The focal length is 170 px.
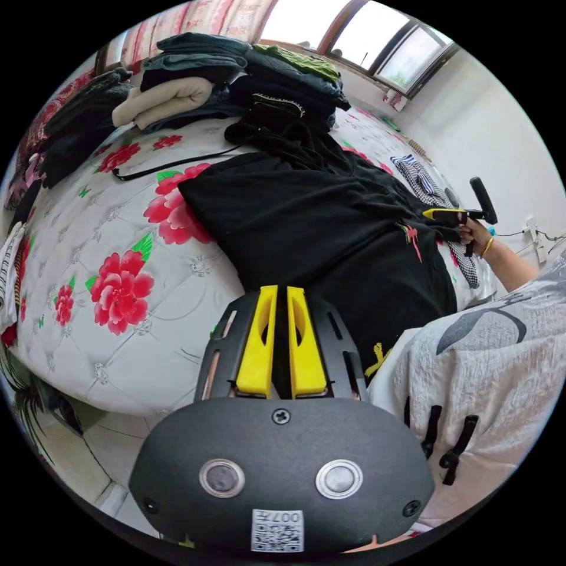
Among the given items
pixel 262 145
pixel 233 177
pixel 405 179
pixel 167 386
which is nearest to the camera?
pixel 167 386

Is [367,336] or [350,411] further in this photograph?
[367,336]

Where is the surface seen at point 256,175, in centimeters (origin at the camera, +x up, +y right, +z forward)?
(23.3, -6.2, 29.9)

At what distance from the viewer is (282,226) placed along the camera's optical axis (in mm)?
282

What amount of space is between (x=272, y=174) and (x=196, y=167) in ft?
0.67

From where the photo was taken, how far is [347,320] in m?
0.29

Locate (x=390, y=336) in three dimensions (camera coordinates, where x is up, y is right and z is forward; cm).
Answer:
(-10.7, 22.8, 30.8)

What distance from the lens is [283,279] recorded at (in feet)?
0.85

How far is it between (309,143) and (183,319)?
567 millimetres

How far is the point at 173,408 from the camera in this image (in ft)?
0.63

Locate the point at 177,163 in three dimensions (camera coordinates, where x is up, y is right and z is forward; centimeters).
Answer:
(32.4, -28.2, 30.3)

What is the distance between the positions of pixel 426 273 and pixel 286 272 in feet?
1.58

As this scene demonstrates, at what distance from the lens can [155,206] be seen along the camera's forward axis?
0.26 meters

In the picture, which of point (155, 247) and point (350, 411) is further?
point (155, 247)

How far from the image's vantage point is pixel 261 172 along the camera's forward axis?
1.009 ft

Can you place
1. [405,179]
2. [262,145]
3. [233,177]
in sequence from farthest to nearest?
[405,179] > [262,145] > [233,177]

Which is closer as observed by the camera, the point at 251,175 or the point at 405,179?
the point at 251,175

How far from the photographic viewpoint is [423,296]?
361 millimetres

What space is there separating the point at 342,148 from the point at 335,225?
525 mm

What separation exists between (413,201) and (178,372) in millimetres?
942

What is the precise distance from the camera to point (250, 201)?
0.28 m

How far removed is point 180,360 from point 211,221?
0.765 ft

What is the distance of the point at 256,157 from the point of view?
349 mm
